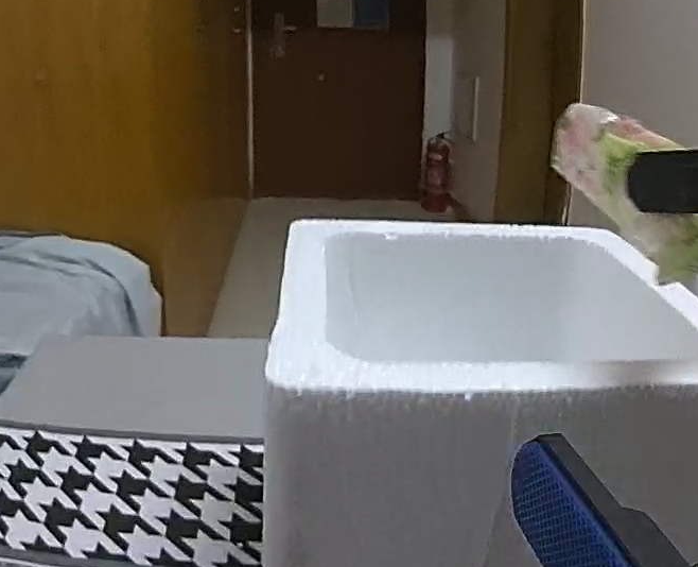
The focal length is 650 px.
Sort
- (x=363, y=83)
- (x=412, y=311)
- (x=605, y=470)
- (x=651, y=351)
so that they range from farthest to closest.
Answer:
(x=363, y=83) > (x=412, y=311) > (x=651, y=351) > (x=605, y=470)

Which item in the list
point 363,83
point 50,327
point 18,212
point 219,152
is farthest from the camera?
point 363,83

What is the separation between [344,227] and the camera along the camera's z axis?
338mm

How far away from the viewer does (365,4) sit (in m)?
3.619

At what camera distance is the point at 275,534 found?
0.676 ft

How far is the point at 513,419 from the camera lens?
188 mm

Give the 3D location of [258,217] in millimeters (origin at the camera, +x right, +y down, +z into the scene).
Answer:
(-505, -370, 3619)

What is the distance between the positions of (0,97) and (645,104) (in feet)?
5.465

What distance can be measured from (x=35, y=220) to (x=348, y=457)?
1418 millimetres

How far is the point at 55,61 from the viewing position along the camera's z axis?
1.259 metres

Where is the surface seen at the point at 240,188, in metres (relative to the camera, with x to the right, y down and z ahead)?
(-0.552, -0.485, 3.289)

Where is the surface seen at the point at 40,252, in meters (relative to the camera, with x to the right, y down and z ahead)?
(-0.672, -0.065, 1.319)

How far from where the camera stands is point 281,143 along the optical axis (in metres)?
3.884

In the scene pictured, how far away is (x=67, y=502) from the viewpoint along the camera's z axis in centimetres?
35.0

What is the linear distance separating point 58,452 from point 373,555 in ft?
0.899

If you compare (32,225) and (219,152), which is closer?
(32,225)

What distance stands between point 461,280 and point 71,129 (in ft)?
4.039

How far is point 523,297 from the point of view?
1.135ft

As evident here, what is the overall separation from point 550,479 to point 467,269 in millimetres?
241

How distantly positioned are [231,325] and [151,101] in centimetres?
114.0

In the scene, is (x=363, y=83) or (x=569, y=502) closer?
(x=569, y=502)

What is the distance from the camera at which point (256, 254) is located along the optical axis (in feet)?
9.912

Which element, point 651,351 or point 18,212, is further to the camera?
point 18,212
